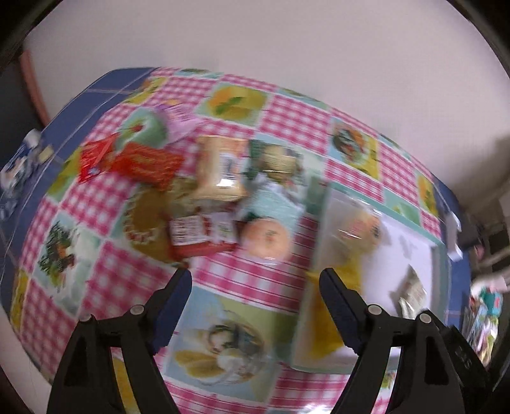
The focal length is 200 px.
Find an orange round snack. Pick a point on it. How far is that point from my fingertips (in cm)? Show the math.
Where the fingertips would meet: pixel (253, 269), depth ≈ 13.1 cm
Orange round snack: pixel (266, 240), depth ≈ 18.7 cm
Ahead = object depth - fingertip depth = 18.7 - 13.1 = 5.6 cm
Right of the fingertips ≈ 1.2 cm
Down from the fingertips ≈ -1.3 cm
Straight-line distance = √(ahead² + right² + down²) = √(5.6² + 1.2² + (-1.3)²) = 5.9 cm
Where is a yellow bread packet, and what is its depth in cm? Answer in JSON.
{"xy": [326, 341], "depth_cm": 16.8}
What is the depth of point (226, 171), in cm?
21.4
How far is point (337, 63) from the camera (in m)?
0.270
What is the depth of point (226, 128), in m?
0.291
